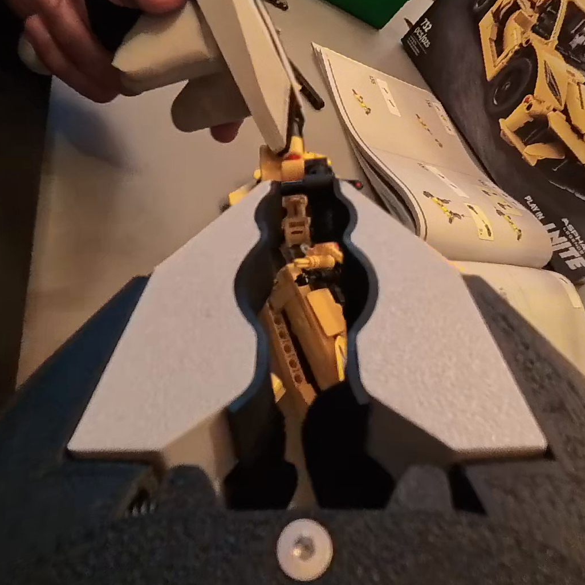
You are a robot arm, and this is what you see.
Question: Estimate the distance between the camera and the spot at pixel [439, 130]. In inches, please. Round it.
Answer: 20

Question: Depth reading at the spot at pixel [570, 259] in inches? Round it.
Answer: 18

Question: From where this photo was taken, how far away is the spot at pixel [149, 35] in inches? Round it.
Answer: 6

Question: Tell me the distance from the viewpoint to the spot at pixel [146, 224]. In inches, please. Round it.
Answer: 10

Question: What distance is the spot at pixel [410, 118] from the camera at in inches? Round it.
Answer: 19

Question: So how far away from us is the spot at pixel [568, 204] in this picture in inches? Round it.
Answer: 18

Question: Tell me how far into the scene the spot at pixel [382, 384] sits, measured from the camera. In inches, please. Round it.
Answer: 3

